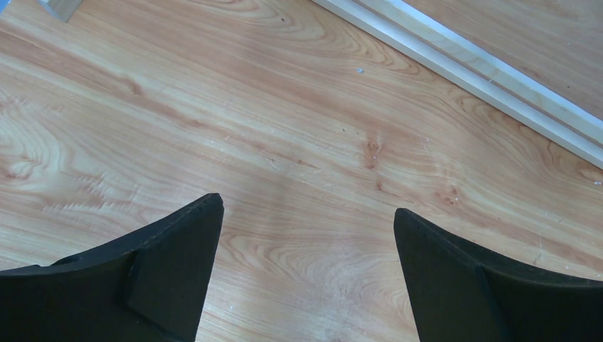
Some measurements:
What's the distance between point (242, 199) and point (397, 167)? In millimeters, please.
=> 143 millimeters
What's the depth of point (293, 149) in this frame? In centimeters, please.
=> 27.0 centimeters
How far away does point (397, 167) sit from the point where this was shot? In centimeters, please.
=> 28.7 centimeters
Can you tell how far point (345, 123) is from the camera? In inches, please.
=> 11.1 inches
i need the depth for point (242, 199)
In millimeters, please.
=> 255 millimeters
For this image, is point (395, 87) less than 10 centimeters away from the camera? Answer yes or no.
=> No
